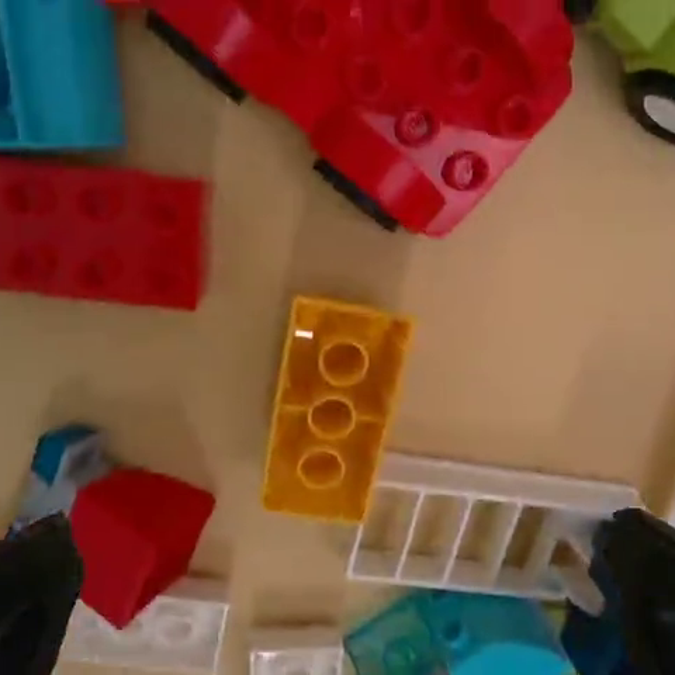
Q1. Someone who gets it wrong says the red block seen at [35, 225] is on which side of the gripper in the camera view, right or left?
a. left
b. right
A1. b. right

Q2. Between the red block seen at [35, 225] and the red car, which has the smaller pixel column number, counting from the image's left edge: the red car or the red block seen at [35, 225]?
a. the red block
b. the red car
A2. a. the red block

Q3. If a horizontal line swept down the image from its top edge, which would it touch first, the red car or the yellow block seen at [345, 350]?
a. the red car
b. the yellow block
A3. a. the red car

